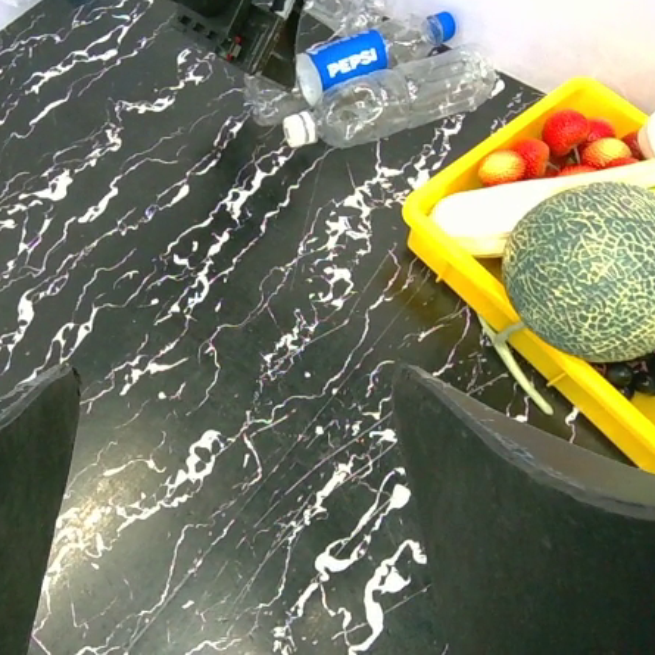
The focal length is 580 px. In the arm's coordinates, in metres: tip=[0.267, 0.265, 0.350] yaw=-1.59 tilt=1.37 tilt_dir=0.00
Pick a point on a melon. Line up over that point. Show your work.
Melon: pixel (607, 268)
Spot straight below the gripper: (275, 538)
Gap right in the picture ≈ 0.206 m
Gap up in the picture ≈ 0.128 m
Picture right, in the arm's axes = (cos(yaw), sin(yaw)) = (cos(-1.59), sin(-1.59)) = (-0.019, -1.000)
Picture up, in the arm's axes = (-sin(yaw), cos(yaw)) = (1.000, -0.019)
Move = gap right × picture right + gap up × picture up = 0.206 × (-0.019, -1.000) + 0.128 × (1.000, -0.019) = (0.124, -0.208) m
Goal = tip + move = (0.267, 0.265) + (0.124, -0.208) = (0.391, 0.057) m
Length of the move = √(0.124² + (-0.208)²) = 0.242 m
Lined up before the move (within 0.02 m)? 0.242 ≥ 0.02, so no
